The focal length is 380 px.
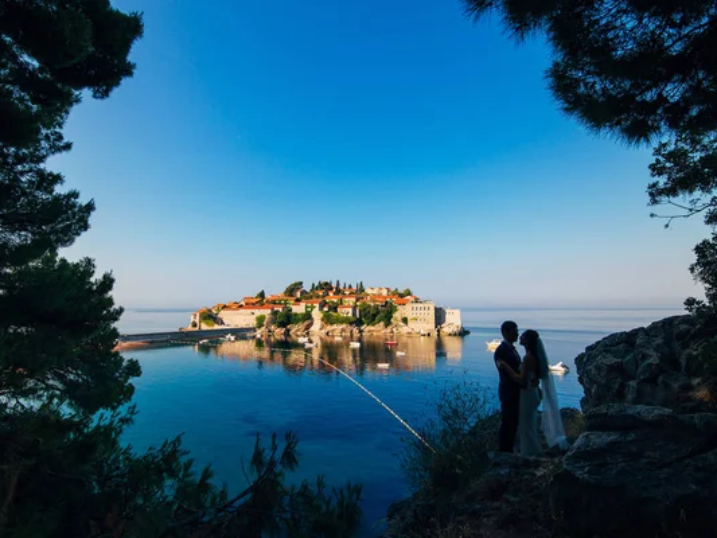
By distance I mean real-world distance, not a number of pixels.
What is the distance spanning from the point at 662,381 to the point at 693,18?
514 cm

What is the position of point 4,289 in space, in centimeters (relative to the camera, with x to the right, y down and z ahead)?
(-438, 26, 459)

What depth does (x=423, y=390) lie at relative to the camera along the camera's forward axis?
81.0 feet

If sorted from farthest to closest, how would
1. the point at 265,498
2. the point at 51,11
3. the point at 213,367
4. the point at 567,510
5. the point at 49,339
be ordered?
the point at 213,367, the point at 49,339, the point at 51,11, the point at 567,510, the point at 265,498

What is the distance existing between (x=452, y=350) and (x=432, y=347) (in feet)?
13.7

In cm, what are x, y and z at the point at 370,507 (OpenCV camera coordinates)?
(28, 547, 859)

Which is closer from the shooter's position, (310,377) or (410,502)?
(410,502)

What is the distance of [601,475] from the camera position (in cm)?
306

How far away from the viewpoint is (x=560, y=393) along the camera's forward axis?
24.6m

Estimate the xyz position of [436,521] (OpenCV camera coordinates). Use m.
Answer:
(0.73, 2.37, 3.53)

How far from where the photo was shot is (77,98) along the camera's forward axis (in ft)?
17.4

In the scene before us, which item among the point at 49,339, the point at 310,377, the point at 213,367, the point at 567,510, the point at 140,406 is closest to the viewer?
the point at 567,510

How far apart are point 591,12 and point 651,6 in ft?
2.84

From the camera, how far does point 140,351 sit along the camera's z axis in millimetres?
52822

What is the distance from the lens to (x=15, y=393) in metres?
3.19

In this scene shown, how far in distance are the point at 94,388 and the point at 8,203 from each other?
2.75 metres

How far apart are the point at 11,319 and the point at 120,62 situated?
354 centimetres

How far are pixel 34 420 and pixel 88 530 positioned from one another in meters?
0.57

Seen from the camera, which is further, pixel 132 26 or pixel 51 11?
pixel 132 26

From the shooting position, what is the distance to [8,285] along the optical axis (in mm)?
4590

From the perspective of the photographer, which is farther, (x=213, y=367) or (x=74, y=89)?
(x=213, y=367)

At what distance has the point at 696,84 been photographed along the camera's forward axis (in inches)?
168

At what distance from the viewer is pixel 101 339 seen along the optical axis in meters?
6.61
